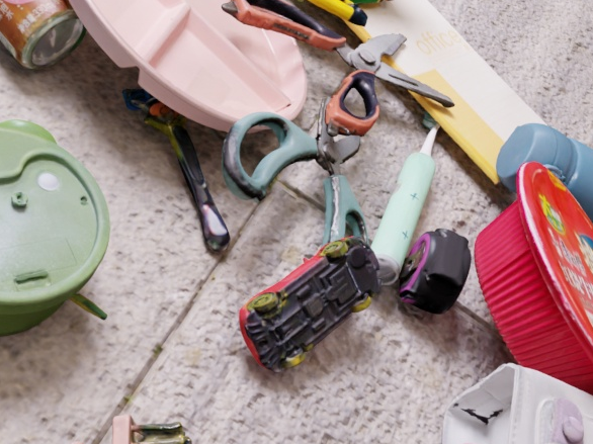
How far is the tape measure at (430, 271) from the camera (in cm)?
66.1
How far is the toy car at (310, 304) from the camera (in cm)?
59.4
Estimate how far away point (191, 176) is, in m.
0.631
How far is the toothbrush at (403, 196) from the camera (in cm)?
72.8
